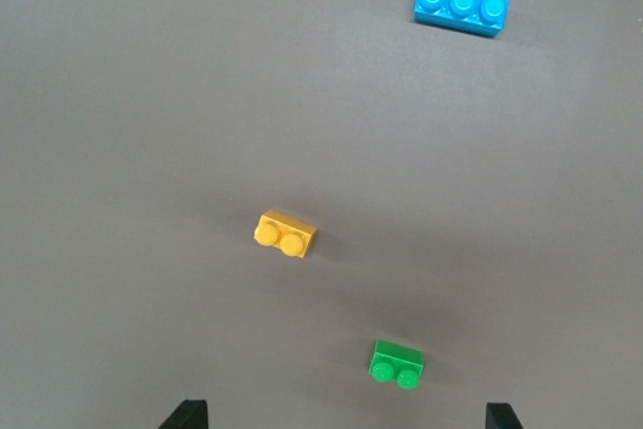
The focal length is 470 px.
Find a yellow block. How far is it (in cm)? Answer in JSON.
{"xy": [279, 230], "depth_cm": 54.6}
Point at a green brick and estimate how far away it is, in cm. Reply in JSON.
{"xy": [397, 363], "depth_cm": 58.0}
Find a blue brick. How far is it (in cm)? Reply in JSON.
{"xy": [457, 7], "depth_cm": 47.7}
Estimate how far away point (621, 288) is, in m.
0.59
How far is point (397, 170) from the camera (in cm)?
56.5
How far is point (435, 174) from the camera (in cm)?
56.5
